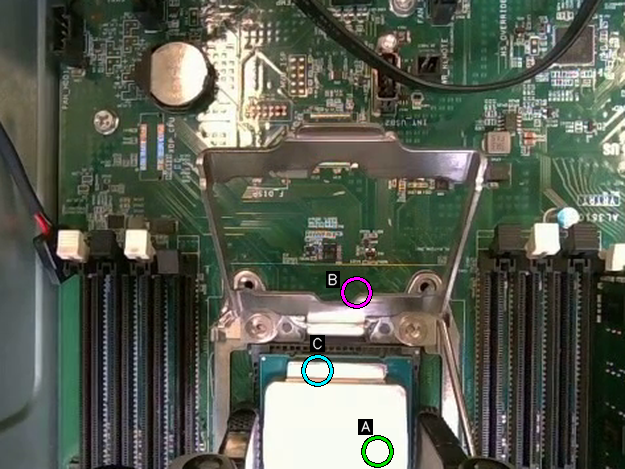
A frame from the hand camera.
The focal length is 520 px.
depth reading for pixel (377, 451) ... 15 cm
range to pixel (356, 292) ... 16 cm
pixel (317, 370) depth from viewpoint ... 16 cm
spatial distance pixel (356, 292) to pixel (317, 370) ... 3 cm
